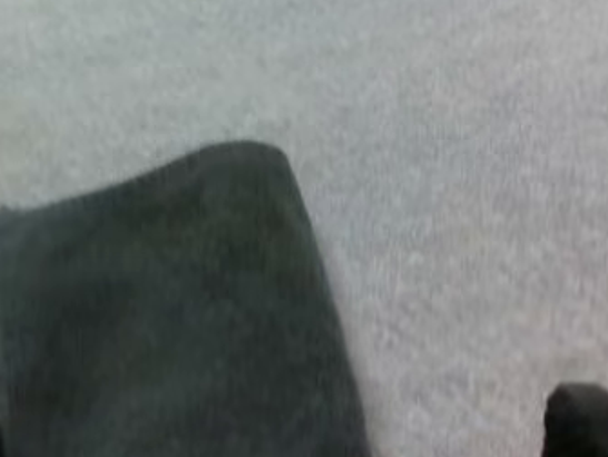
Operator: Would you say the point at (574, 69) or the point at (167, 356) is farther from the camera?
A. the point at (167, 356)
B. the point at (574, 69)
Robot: B
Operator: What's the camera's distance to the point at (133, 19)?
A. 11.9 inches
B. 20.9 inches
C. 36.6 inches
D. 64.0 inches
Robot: B
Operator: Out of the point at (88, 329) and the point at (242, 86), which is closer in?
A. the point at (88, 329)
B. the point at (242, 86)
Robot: A
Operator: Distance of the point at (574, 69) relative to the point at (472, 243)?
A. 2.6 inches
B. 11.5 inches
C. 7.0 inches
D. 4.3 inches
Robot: D
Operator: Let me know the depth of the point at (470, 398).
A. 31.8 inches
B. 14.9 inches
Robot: B
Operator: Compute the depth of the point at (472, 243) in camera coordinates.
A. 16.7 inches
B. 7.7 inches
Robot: A
